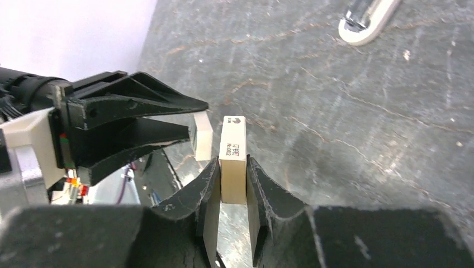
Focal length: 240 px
Give me the depth of the small cream staple box at (232, 151).
Options: 1202 millimeters | 276 millimeters | 577 millimeters | 133 millimeters
-> 133 millimeters
Does the small cream staple box at (232, 151) measure less than 30 millimeters from side to side?
Options: No | Yes
-> Yes
I want to know how far the small white box at (201, 131) is from the camera.
Options: 406 millimeters | 205 millimeters
-> 205 millimeters
